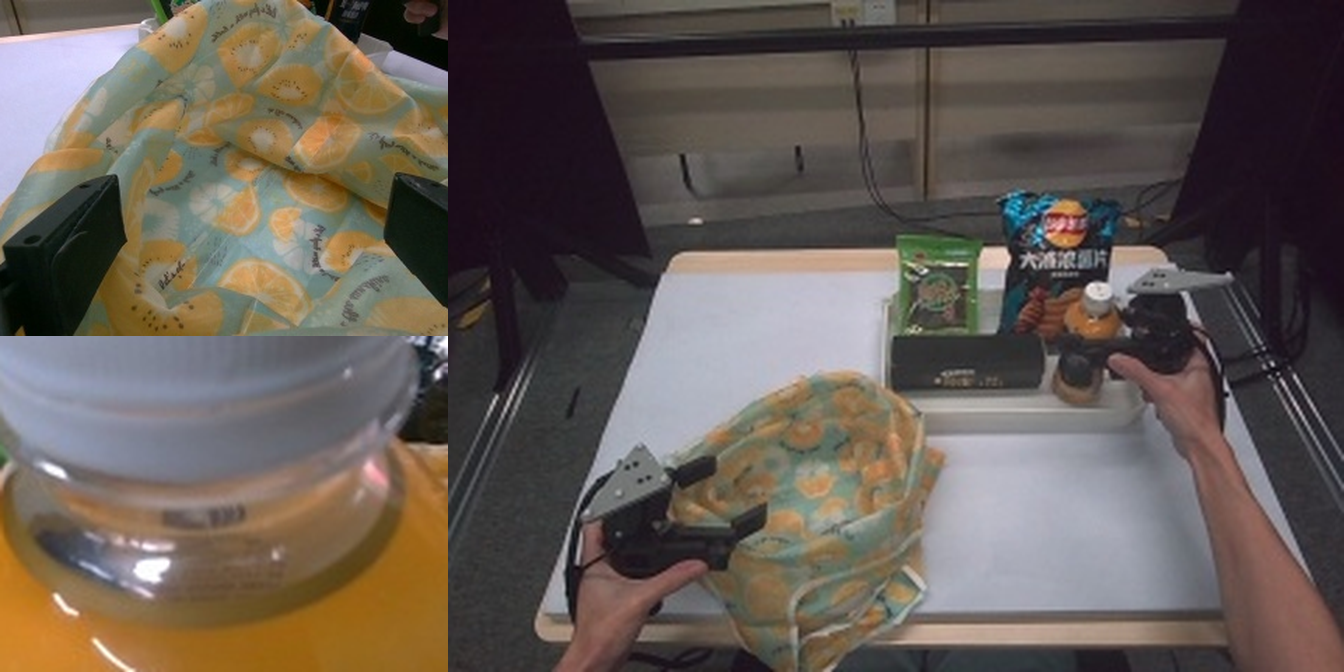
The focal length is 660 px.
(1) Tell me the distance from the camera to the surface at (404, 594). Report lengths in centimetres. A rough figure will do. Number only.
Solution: 6
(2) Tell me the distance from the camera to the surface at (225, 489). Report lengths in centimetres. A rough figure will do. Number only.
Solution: 6
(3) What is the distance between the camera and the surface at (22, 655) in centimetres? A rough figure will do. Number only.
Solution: 6
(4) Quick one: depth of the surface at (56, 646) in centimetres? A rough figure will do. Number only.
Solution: 6
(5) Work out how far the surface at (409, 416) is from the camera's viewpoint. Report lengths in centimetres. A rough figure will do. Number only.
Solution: 15
